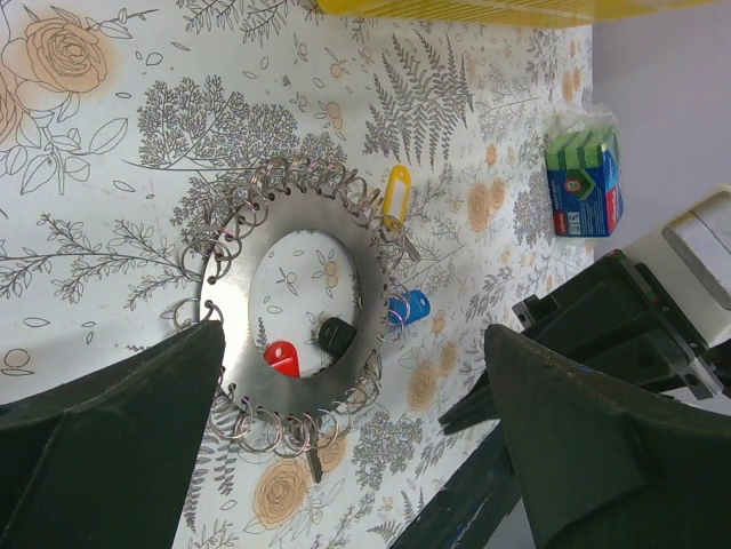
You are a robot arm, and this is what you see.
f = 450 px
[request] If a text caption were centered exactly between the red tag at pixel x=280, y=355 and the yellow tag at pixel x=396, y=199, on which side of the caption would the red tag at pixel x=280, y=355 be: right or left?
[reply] left
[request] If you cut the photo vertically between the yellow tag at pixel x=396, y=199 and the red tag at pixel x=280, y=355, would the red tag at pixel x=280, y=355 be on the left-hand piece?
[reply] yes
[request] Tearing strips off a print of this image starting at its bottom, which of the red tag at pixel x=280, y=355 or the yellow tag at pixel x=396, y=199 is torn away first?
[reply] the red tag
